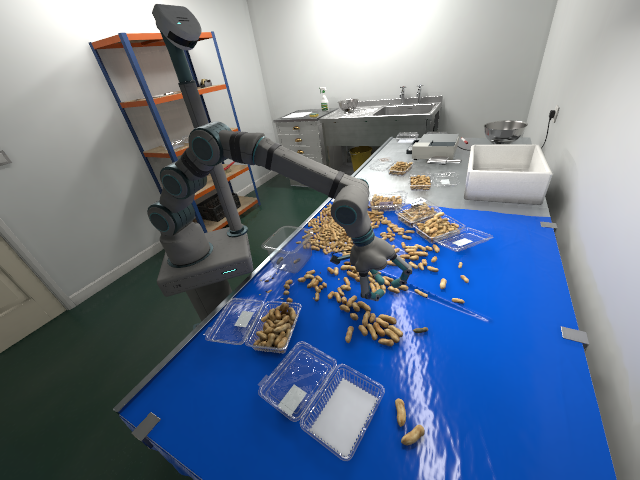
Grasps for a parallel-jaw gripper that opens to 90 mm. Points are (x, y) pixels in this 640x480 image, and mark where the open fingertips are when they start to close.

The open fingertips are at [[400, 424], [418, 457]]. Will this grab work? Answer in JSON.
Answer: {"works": false, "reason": "blocked"}

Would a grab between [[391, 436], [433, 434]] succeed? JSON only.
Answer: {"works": true}

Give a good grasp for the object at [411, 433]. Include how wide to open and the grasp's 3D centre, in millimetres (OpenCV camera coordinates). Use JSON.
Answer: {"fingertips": [[408, 427], [420, 448]], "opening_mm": 42, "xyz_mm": [194, 408, 580]}

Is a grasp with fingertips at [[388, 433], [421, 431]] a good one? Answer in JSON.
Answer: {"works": false, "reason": "misses"}

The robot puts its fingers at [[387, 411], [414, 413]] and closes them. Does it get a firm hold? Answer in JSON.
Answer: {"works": true}

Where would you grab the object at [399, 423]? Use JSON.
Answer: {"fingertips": [[391, 413], [411, 414]]}

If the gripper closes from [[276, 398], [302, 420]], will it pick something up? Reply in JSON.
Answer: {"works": true}

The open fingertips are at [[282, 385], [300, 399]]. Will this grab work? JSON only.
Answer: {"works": false, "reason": "finger_hits_object"}

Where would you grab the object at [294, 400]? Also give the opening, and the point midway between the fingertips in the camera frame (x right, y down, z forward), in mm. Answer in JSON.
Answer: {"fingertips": [[278, 400], [309, 405]], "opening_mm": 77, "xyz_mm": [-63, 388, 669]}

